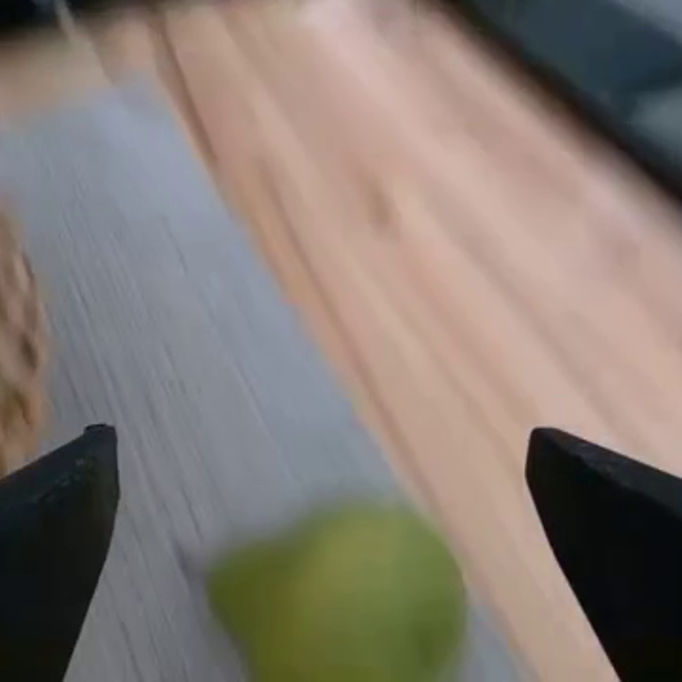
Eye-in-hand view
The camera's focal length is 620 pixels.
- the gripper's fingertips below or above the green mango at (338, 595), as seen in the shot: Above.
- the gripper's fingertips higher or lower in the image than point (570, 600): Higher.
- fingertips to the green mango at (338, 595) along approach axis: 0.05 m.
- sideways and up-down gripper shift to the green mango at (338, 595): 0.01 m to the right, 0.08 m down.
